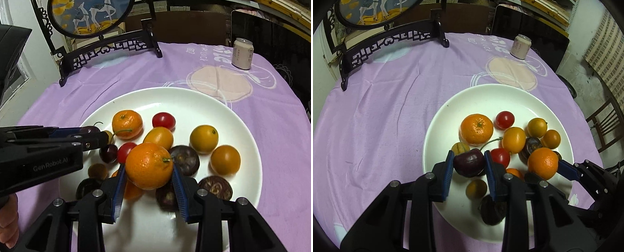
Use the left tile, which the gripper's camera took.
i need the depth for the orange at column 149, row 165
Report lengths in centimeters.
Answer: Approximately 9.8 centimeters.
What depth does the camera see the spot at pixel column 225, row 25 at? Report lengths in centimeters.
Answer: Roughly 73.5 centimeters from the viewpoint.
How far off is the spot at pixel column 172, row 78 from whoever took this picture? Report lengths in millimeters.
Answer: 319 millimeters.
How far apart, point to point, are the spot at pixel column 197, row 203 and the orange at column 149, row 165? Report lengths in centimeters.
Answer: Around 4.4 centimeters.
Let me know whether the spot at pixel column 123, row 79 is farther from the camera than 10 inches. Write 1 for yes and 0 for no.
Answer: 1
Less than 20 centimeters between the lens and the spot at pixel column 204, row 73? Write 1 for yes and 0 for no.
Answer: 0
